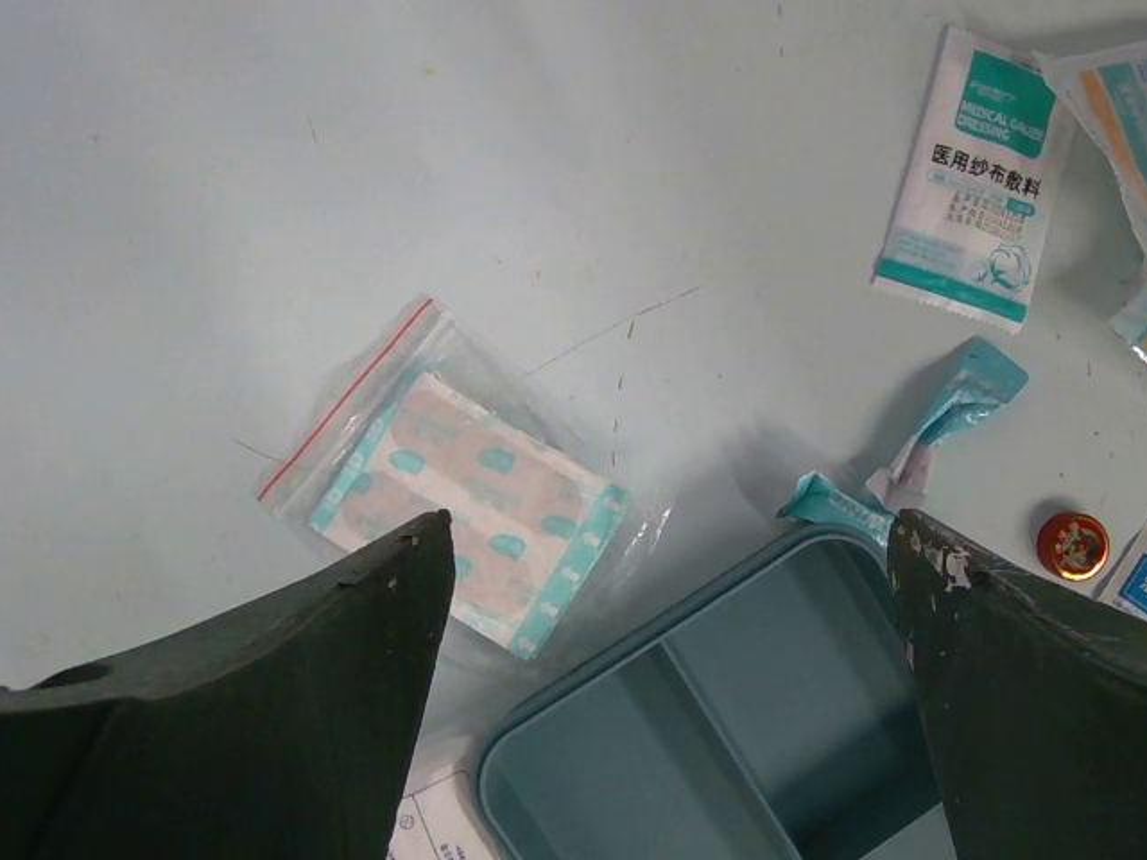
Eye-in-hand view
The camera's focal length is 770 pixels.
<question>Please estimate the real-world length of the gauze packet, taking its longest visible dimension. In inches, please. Reply in plain English.</question>
<answer>I'd guess 4.0 inches.</answer>
<question>Let's figure out how wide the gauze packet is. In inches, please. Reply in plain English.</question>
<answer>2.1 inches</answer>
<question>Along the viewing direction, how far away is the small red tin? In inches, please. Reply in plain English.</question>
<answer>Maybe 11.3 inches.</answer>
<question>Please report the distance between the lens and the gauze packet. In inches, please. Reply in plain English.</question>
<answer>The gauze packet sits about 11.3 inches away.</answer>
<question>How far away from the viewer does the teal divided tray sit? In inches, please. Reply in plain English.</question>
<answer>11.0 inches from the camera.</answer>
